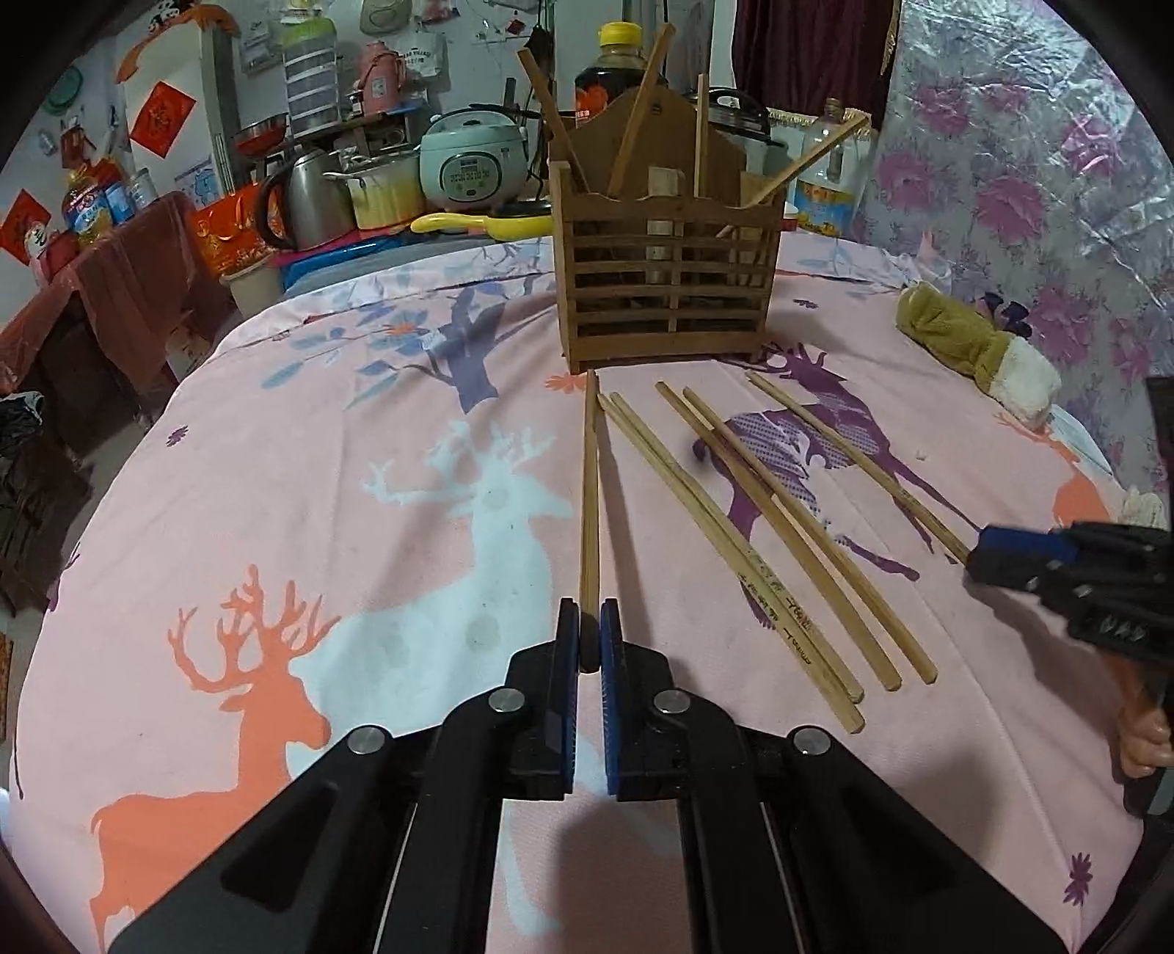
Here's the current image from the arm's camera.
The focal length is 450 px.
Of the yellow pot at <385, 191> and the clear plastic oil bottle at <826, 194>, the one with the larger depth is the yellow pot.
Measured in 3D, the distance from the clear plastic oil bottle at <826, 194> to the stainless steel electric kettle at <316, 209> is 38 inches.
